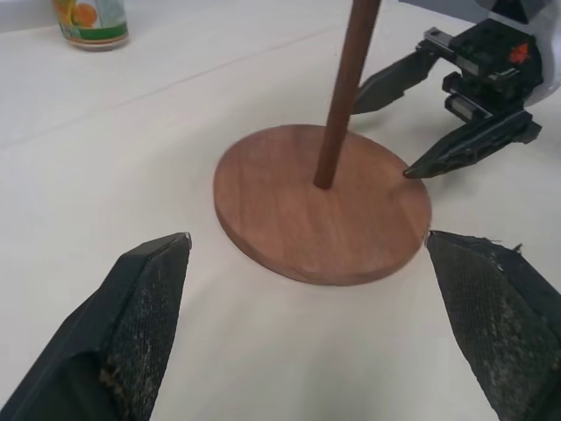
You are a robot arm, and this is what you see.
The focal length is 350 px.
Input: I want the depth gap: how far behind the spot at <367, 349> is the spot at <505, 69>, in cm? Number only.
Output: 4.7
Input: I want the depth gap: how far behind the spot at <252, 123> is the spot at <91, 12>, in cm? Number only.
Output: 5.1
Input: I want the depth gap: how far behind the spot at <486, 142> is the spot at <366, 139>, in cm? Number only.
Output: 5.3
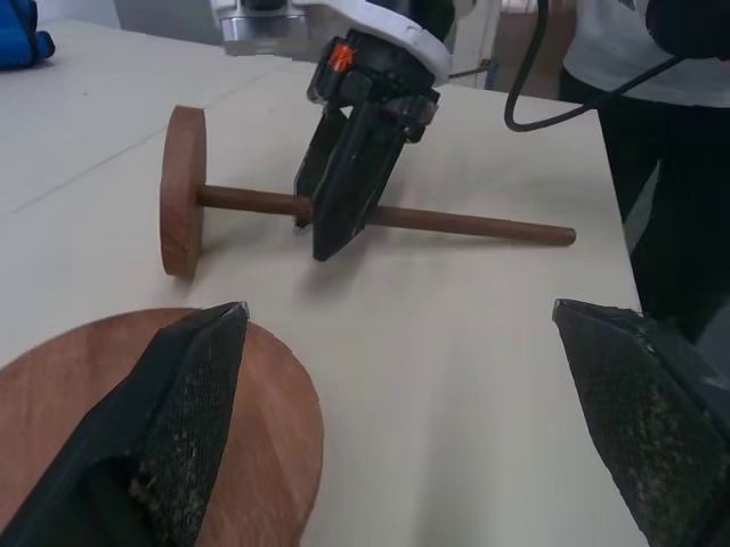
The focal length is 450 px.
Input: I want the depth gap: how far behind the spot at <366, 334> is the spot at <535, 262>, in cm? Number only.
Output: 5.6
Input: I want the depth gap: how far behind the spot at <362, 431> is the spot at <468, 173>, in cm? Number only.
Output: 19.1
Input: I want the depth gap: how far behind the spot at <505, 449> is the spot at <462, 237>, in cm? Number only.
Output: 11.6
